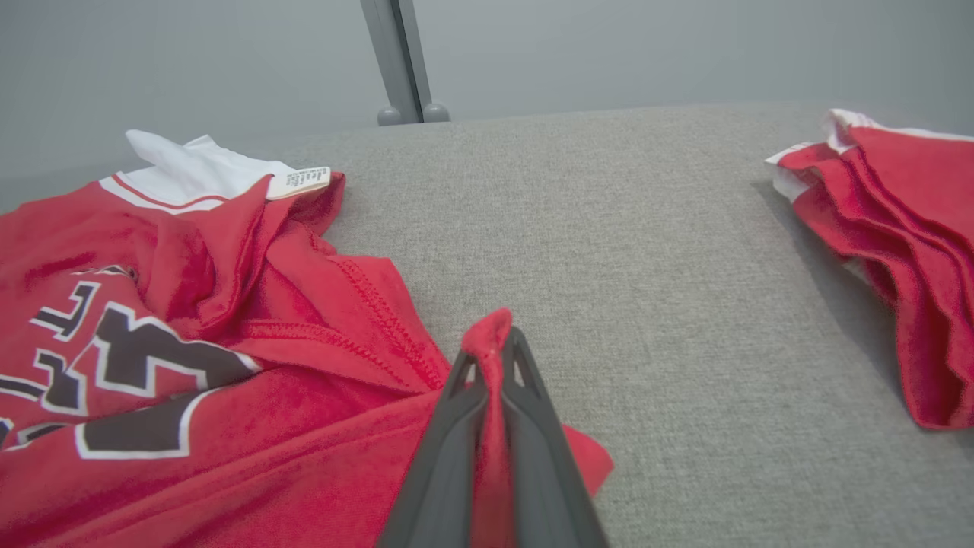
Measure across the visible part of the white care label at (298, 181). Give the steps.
Physical span ≈ 3.1 cm
Edges: (268, 189), (329, 174)
Span in the image = √((329 - 268)² + (189 - 174)²) = 63 px
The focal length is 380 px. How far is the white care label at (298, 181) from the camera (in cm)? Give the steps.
Distance from the camera = focal length · physical span / span in the image = 380 · 3.1 / 63 = 18.7 cm
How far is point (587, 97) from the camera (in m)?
0.574
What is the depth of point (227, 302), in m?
0.138
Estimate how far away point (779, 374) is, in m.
0.137
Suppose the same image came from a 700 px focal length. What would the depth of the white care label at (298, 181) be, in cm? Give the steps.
Distance from the camera = focal length · physical span / span in the image = 700 · 3.1 / 63 = 34.4 cm
